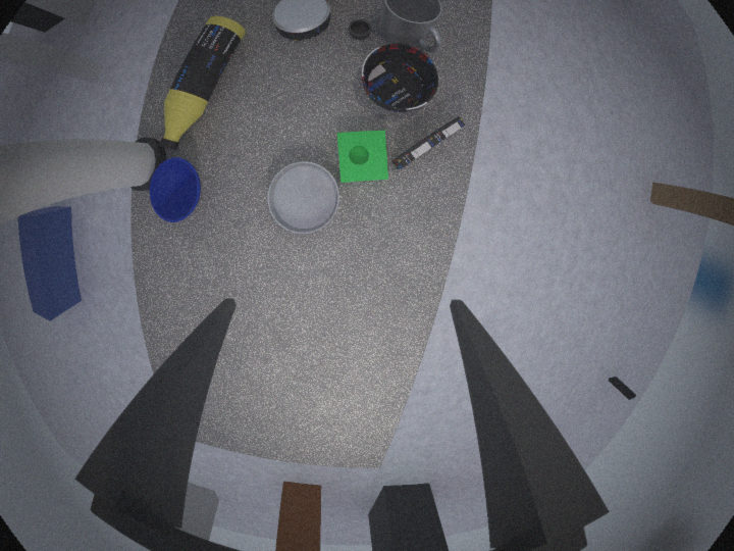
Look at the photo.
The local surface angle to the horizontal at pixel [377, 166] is 0 degrees.
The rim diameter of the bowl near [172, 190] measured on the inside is 9.0 centimetres.
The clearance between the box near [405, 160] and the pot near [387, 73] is 3.9 centimetres.
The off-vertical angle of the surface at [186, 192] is 90 degrees.
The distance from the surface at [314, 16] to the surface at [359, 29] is 7.2 centimetres.
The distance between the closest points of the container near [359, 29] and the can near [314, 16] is 3.1 centimetres.
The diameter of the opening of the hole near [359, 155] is 2.8 centimetres.
